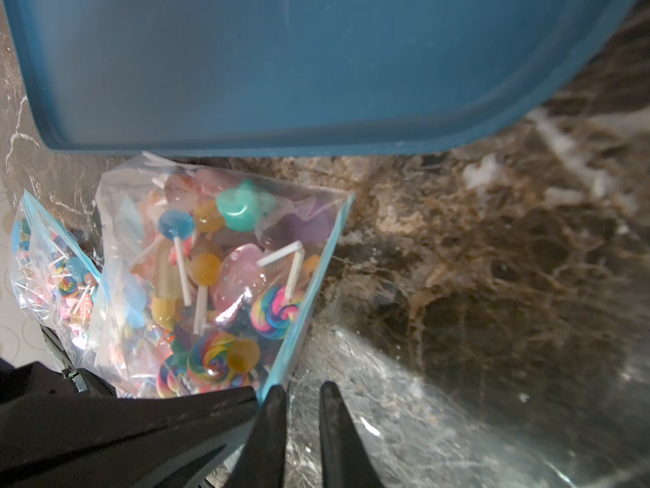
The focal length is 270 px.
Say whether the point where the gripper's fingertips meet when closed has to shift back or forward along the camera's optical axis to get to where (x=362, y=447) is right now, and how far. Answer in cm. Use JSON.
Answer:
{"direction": "back", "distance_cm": 2.7}

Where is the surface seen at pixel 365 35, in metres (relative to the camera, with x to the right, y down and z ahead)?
(0.011, -0.057, 0.081)

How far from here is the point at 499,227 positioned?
80mm

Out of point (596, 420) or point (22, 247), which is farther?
point (22, 247)

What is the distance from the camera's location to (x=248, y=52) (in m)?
0.102

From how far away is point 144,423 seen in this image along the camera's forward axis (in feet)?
0.291

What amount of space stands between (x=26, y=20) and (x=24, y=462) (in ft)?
1.046

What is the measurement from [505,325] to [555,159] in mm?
44

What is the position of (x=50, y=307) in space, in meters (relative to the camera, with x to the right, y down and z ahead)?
(-0.324, 0.070, 0.294)

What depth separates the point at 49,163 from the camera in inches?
10.90

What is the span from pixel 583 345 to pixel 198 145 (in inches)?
5.97

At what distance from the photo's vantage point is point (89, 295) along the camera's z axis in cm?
25.7

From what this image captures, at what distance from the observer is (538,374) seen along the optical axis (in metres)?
0.084

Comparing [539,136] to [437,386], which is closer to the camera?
[539,136]

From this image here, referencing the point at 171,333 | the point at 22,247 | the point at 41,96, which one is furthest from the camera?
the point at 22,247

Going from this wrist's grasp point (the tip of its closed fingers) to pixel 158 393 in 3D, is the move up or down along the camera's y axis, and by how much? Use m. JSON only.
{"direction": "down", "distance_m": 0.030}

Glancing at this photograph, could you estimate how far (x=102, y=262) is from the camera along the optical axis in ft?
0.831

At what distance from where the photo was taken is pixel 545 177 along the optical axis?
0.073m

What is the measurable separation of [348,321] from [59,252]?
33.6 cm

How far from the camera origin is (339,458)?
65 mm

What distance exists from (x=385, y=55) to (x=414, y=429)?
0.122 meters

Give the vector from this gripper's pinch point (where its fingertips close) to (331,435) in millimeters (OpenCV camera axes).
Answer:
(9, -3, -23)

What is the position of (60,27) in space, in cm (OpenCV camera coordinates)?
(-19.0, -14.5, 17.8)

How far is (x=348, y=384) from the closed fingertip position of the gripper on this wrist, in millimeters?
33

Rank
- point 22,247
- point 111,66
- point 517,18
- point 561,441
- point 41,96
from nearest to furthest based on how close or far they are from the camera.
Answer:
1. point 517,18
2. point 561,441
3. point 111,66
4. point 41,96
5. point 22,247

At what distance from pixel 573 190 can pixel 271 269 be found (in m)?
0.091

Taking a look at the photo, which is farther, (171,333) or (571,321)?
(171,333)
